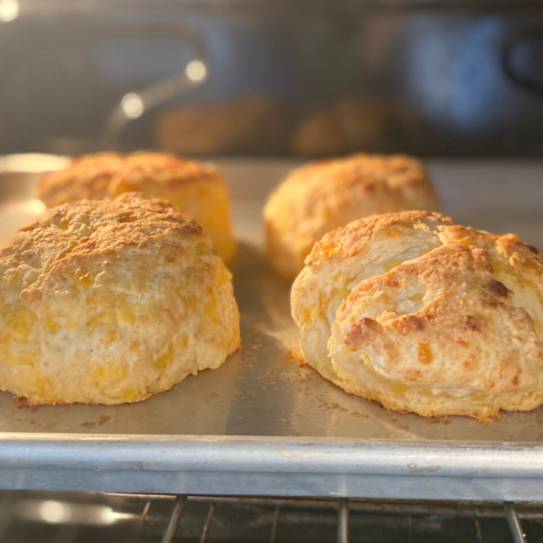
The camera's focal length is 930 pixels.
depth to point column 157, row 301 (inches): 11.1
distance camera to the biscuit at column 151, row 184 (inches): 14.5
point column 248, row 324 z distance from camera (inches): 13.2
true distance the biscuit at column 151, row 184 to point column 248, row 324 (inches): 2.9
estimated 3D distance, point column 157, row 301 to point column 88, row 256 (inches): 1.0
